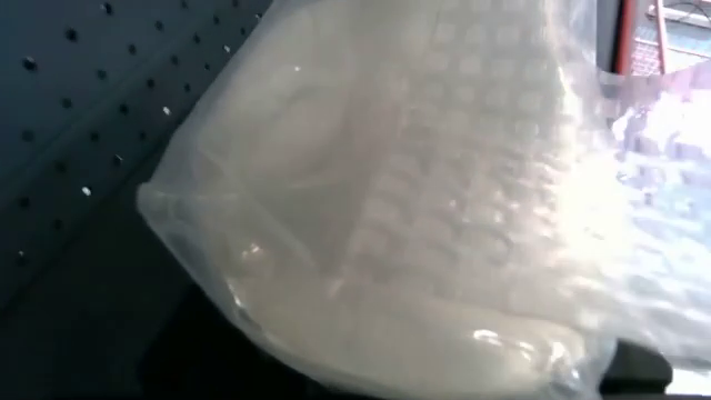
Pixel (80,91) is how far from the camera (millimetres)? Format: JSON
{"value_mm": 221}
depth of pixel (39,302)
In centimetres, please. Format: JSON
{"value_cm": 20.7}
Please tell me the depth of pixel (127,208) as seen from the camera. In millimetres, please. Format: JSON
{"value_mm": 242}
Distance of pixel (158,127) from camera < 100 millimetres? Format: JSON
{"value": false}
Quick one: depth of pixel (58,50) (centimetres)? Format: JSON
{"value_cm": 20.7}
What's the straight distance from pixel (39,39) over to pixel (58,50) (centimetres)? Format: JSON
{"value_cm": 0.9}
